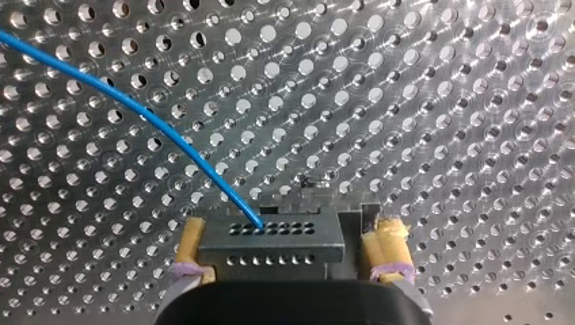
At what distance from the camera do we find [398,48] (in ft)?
0.87

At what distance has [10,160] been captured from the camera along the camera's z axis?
0.31 meters

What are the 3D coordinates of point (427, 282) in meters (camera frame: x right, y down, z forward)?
(0.116, 0.091, 0.341)

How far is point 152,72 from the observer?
28.0 centimetres

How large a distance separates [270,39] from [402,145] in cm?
11.8

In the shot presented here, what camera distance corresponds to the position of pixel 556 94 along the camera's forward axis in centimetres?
27.2

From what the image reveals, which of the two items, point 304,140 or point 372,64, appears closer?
point 372,64

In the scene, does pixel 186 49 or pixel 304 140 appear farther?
pixel 304 140

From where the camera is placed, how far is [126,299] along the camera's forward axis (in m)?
0.36

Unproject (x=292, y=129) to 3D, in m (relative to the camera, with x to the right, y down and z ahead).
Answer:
(0.002, -0.032, 0.292)

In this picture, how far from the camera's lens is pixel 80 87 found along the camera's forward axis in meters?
0.29

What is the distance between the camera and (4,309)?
0.37 m

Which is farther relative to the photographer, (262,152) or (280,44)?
(262,152)

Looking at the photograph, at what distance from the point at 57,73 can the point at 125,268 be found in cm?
16.6

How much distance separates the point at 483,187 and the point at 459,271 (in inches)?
3.02

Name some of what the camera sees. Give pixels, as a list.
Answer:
- thin blue cable [155, 125]
- black connector [271, 240]
- holder [308, 199]

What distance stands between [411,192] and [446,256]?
0.07 m

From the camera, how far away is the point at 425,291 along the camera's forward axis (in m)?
0.34
